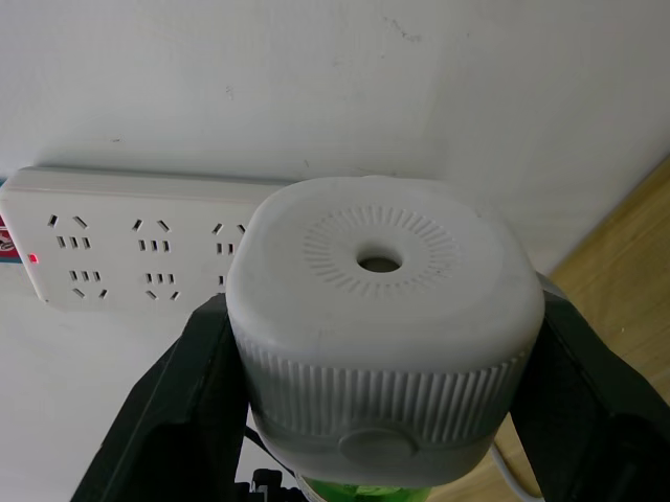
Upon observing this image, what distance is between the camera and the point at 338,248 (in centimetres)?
8.1

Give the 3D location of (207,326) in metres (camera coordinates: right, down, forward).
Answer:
(-0.023, 0.013, 0.073)

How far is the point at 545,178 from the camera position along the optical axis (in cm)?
25.0

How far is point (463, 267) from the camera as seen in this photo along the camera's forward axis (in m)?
0.075

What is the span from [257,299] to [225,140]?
173 millimetres

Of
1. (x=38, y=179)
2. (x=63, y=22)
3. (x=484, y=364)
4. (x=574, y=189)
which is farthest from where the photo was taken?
(x=574, y=189)

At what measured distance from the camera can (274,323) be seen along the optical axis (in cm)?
6.4

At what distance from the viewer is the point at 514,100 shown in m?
0.208

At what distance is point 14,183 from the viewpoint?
0.209m

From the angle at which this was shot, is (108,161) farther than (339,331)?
Yes

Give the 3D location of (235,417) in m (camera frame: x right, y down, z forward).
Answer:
(-0.019, 0.030, 0.075)

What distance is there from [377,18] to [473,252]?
0.142 m

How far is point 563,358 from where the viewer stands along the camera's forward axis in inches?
2.61

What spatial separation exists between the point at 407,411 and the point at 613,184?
25.8cm

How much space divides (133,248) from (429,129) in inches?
7.18

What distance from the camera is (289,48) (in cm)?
18.5

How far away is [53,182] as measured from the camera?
8.26 inches

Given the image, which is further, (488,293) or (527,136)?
(527,136)

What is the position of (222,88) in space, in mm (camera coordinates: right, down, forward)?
(-56, -81, 198)

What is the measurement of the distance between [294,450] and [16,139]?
236mm

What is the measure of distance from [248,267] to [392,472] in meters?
0.047

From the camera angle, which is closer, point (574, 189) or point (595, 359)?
point (595, 359)

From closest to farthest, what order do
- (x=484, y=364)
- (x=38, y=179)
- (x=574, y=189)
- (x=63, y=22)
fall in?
(x=484, y=364), (x=63, y=22), (x=38, y=179), (x=574, y=189)
